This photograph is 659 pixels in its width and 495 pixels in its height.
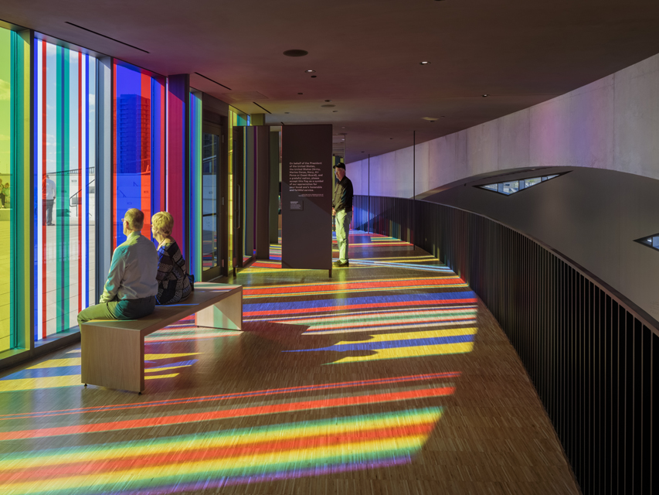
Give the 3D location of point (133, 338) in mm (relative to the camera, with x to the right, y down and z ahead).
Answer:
(-1388, 642, 3944)

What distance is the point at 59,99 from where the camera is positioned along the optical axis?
17.8 feet

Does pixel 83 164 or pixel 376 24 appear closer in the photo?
pixel 376 24

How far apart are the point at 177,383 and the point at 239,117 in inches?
314

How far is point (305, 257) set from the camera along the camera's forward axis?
933cm

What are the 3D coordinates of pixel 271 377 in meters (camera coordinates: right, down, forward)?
(-0.45, 1.01, 4.36)

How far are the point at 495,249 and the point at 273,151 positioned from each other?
825 cm

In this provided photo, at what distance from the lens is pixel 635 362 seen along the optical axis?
7.09ft

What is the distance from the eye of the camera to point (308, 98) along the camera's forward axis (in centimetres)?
904

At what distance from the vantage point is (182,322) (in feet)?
20.1

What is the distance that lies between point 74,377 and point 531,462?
3429mm

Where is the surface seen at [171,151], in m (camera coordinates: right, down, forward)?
(-2.12, -1.29, 7.48)

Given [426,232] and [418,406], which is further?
[426,232]

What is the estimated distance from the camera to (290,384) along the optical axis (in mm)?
4205

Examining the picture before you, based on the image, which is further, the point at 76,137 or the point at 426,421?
the point at 76,137

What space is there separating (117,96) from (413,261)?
6.67 m

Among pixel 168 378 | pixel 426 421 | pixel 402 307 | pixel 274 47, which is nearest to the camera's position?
pixel 426 421

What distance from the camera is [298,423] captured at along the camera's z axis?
352cm

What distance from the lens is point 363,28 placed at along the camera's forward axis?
191 inches

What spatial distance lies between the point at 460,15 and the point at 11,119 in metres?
3.87

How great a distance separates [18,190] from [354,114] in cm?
725

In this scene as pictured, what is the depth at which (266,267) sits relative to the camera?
10218mm

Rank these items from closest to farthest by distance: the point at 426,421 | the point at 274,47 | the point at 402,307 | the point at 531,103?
the point at 426,421
the point at 274,47
the point at 402,307
the point at 531,103
